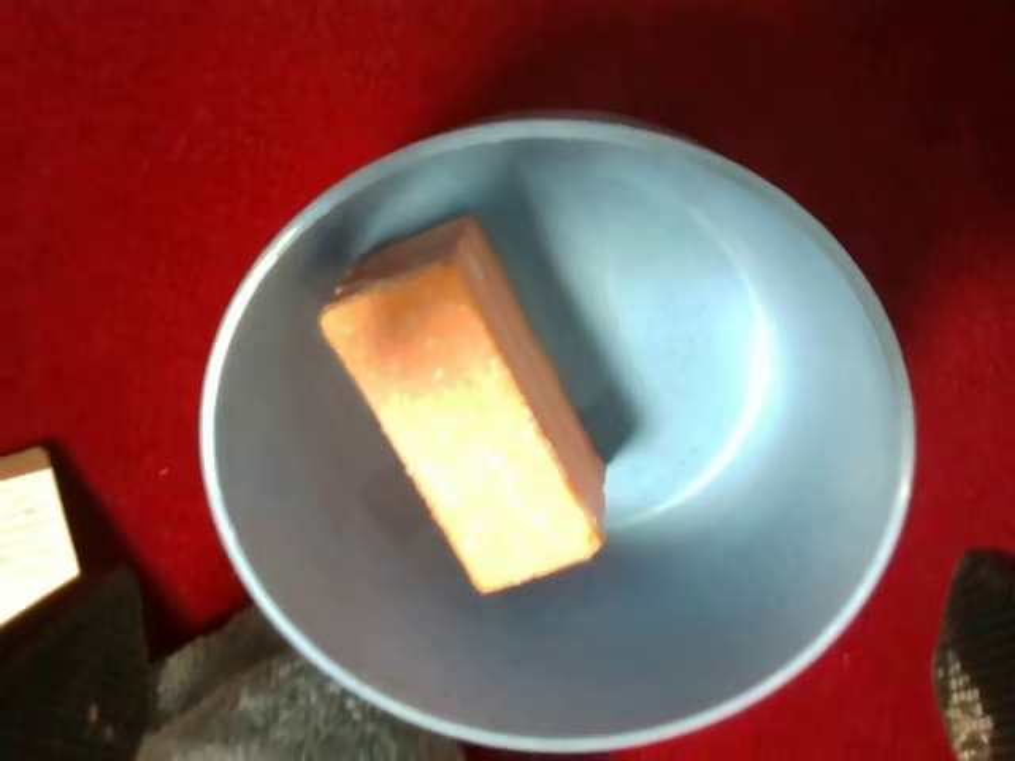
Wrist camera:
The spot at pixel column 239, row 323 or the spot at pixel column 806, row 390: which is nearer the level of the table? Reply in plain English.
The spot at pixel column 806, row 390 is lower.
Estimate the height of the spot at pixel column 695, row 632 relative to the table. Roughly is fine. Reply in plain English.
It's 4 cm up.
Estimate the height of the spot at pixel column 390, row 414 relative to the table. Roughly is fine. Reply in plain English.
Its height is 4 cm.
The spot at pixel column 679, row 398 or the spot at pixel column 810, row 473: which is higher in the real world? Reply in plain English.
It's the spot at pixel column 810, row 473.
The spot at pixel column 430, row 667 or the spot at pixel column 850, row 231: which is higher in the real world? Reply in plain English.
It's the spot at pixel column 430, row 667.
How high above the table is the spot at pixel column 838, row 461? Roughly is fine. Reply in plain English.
Its height is 4 cm.
